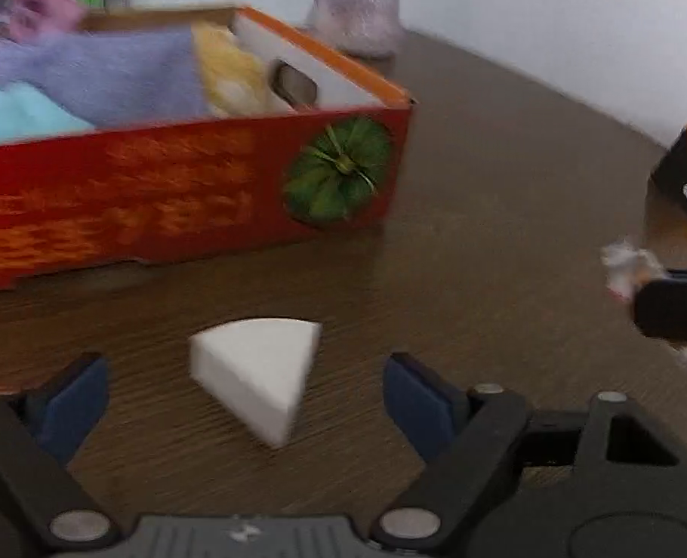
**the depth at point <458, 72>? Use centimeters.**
roughly 59.0 cm

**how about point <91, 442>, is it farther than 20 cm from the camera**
no

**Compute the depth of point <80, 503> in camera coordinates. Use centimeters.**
roughly 6.1 cm

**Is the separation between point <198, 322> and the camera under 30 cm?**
yes

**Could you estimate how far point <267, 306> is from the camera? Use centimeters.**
roughly 23.6 cm

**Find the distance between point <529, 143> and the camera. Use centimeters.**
roughly 44.6 cm

